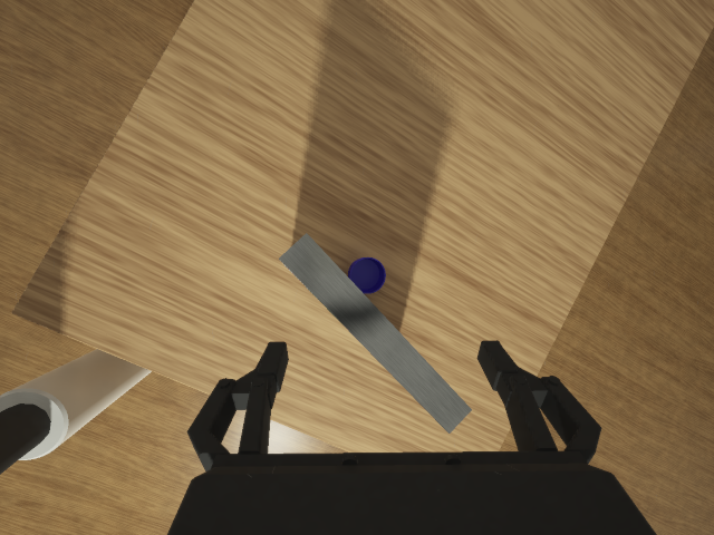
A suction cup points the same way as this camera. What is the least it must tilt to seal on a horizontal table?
About 11°
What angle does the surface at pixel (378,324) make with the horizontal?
About 0°
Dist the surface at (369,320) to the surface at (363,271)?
About 8.1 inches
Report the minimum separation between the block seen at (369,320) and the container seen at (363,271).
About 0.2 inches
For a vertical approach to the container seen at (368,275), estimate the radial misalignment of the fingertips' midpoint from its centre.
About 2.0 inches
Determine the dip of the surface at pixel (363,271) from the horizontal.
About 0°
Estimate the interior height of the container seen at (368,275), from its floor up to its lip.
About 1.0 inches
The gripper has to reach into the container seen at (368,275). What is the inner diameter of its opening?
About 1.9 inches
